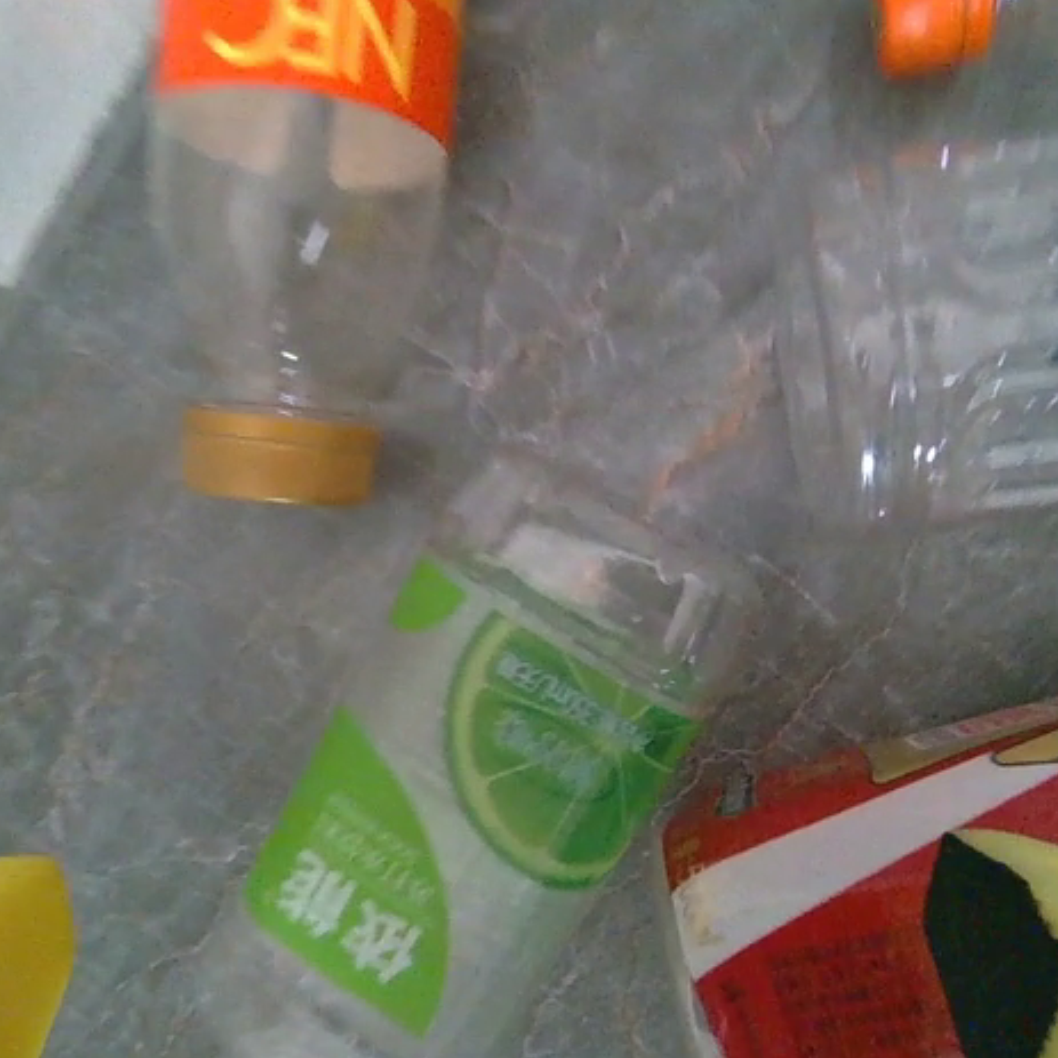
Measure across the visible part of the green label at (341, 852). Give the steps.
Actual span ≈ 3.3 cm
Endpoints: (281, 821), (443, 905)
Span in pixels = √((443 - 281)² + (905 - 821)²) = 182 px
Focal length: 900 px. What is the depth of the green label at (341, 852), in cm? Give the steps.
Depth = focal length × actual span / span in pixels = 900 × 3.3 / 182 = 16.3 cm
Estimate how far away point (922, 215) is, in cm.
12.7
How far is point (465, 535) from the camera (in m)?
0.149
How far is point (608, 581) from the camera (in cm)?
14.3
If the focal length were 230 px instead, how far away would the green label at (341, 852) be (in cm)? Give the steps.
Depth = focal length × actual span / span in pixels = 230 × 3.3 / 182 = 4.2 cm
